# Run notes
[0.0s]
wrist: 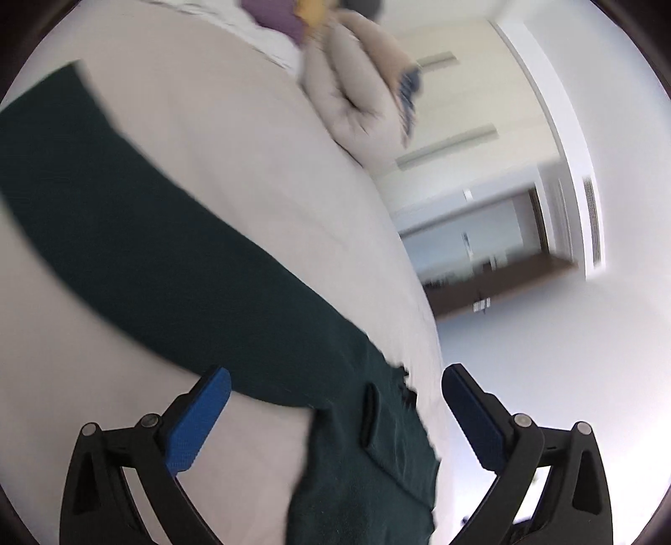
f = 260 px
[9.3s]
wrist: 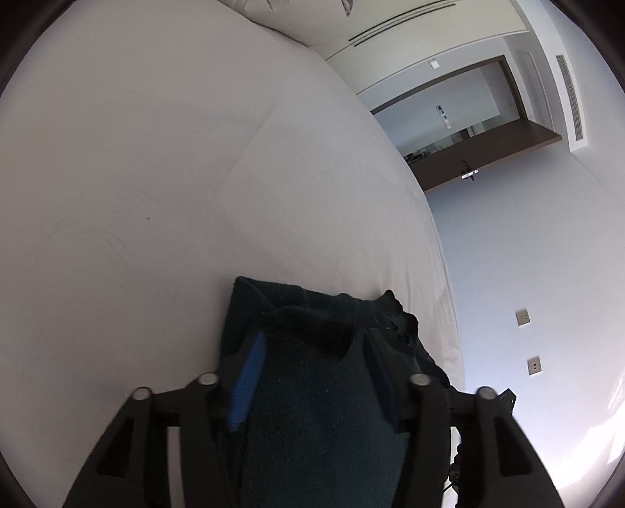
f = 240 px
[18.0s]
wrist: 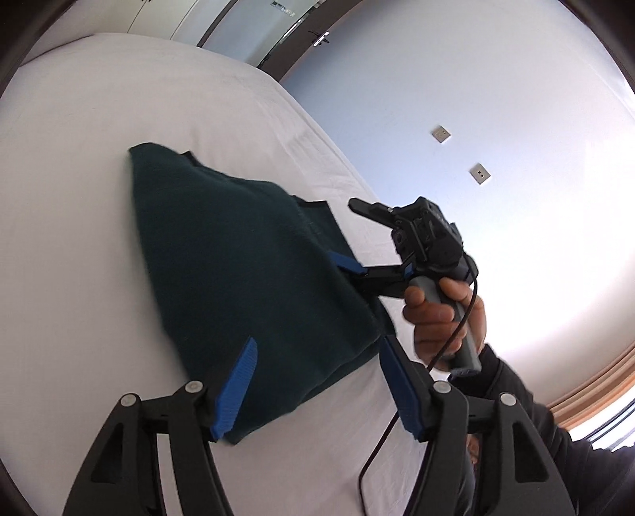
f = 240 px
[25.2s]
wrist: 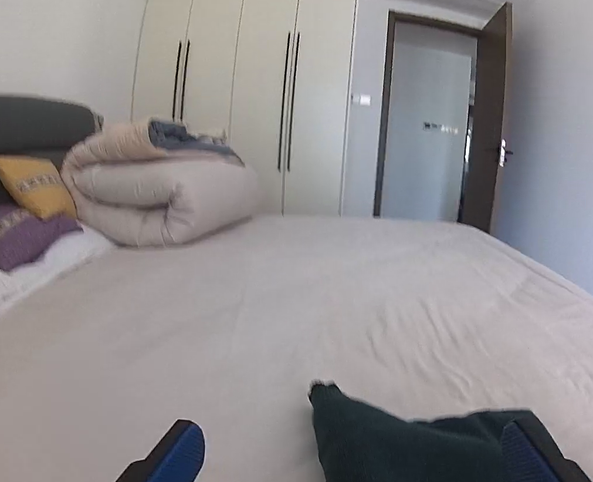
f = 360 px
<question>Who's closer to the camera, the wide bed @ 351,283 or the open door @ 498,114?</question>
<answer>The wide bed is closer to the camera.</answer>
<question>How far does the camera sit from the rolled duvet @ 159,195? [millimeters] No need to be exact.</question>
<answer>Close to 1448 millimetres.</answer>
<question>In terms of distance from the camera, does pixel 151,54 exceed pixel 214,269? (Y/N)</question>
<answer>Y</answer>
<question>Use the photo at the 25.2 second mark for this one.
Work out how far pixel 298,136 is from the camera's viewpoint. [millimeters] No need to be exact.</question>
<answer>The camera is 2977 millimetres from pixel 298,136.</answer>
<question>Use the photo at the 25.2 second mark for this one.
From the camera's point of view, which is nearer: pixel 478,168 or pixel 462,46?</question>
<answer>Pixel 478,168 is closer to the camera.</answer>
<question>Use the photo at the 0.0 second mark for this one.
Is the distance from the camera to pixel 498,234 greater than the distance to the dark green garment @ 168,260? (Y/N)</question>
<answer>Y</answer>
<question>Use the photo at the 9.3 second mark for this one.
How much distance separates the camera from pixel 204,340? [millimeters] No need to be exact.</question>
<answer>I'd estimate 124 millimetres.</answer>
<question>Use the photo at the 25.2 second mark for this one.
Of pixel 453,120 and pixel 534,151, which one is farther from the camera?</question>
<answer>Pixel 453,120 is further away.</answer>
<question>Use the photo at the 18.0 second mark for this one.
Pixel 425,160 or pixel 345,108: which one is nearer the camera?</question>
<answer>The closer one is pixel 425,160.</answer>
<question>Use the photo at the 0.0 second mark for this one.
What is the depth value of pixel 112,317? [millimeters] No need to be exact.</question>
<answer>It's about 103 millimetres away.</answer>
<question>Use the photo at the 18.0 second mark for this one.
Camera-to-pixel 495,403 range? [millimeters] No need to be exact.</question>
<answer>The camera is 62 millimetres from pixel 495,403.</answer>
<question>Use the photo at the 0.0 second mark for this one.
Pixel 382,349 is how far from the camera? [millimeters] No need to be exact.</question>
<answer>It's about 468 millimetres away.</answer>
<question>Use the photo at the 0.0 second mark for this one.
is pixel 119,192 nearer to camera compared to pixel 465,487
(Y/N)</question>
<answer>Y</answer>
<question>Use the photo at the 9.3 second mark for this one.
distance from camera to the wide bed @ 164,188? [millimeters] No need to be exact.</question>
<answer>Somewhere near 130 millimetres.</answer>
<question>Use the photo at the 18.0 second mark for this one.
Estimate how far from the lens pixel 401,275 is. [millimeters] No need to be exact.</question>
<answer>292 millimetres, roughly.</answer>
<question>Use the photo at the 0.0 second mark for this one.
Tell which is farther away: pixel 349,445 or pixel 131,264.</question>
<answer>Pixel 349,445, it's more distant.</answer>
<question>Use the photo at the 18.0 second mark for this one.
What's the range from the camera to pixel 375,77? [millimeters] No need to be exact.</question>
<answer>Around 1275 millimetres.</answer>
